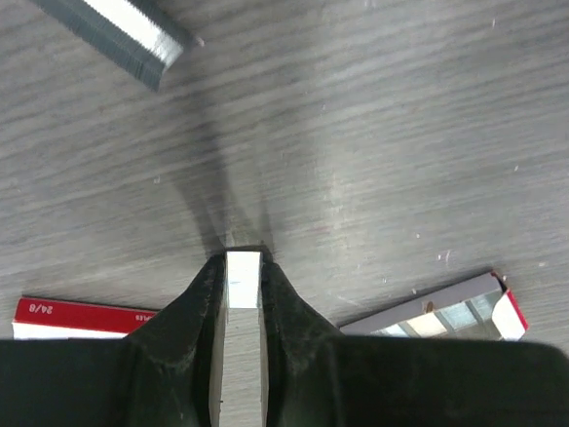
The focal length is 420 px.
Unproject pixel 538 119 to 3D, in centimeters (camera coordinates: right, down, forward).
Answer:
(6.7, -2.5, 11.7)

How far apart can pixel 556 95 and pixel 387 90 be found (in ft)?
0.144

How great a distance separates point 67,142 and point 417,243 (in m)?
0.116

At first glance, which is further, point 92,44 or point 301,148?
point 301,148

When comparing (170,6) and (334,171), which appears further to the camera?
(334,171)

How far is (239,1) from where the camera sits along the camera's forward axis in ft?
0.283

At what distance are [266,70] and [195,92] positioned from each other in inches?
0.69

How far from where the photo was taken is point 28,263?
13.8 centimetres

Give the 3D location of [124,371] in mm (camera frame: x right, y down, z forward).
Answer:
(-15, 15, 37)

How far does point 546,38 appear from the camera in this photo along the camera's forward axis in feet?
0.331

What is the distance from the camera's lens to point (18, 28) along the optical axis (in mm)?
84

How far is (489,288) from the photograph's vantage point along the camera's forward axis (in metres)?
0.163

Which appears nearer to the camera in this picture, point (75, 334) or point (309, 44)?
point (309, 44)

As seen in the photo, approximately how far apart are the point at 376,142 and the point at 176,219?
0.064 metres

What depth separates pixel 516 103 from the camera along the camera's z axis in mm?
113

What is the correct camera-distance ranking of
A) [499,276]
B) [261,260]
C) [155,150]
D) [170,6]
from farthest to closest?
[499,276]
[261,260]
[155,150]
[170,6]

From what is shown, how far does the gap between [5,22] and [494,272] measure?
0.173m

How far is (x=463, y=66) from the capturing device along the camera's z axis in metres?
0.103

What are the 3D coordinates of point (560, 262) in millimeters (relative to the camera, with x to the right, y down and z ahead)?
(104, 19, 169)

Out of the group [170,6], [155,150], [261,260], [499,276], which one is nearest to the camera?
[170,6]

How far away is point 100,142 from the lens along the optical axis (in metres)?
0.106

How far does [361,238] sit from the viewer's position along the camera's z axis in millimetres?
146

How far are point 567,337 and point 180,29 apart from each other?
9.06 inches
